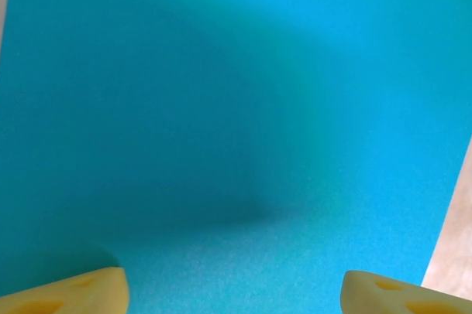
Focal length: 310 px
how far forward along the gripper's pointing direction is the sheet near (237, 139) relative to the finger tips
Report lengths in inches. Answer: 1.0
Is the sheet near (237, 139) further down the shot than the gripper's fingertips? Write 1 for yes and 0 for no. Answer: 0
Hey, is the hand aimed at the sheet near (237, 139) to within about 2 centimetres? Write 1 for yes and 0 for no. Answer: 0
